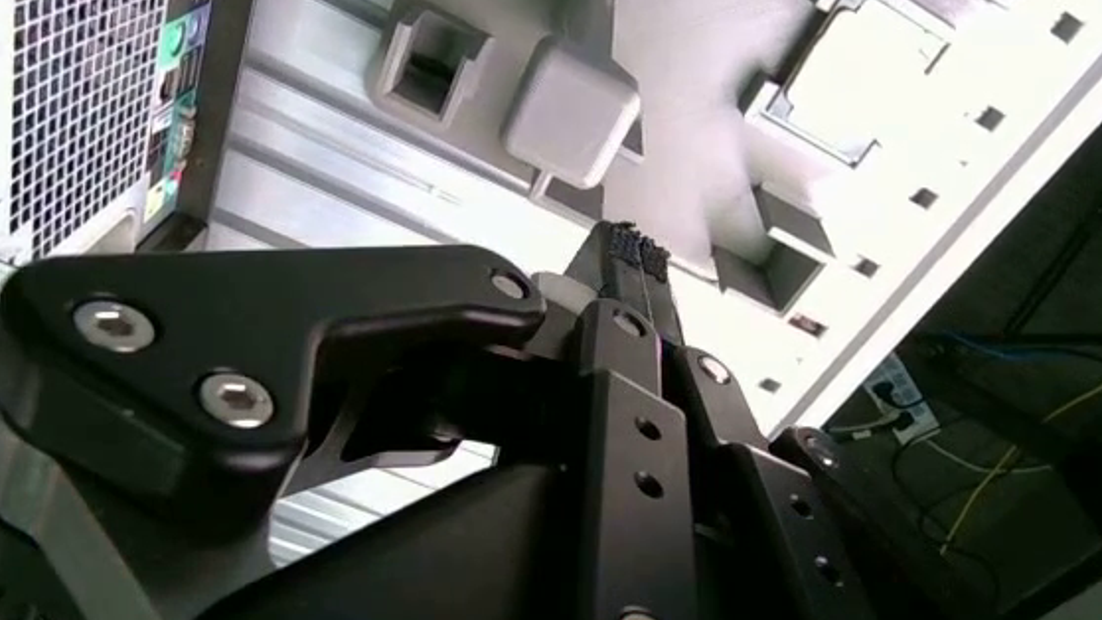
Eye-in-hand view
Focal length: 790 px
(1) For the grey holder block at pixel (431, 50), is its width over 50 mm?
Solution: No
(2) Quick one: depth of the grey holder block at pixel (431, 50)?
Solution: 30.7 cm
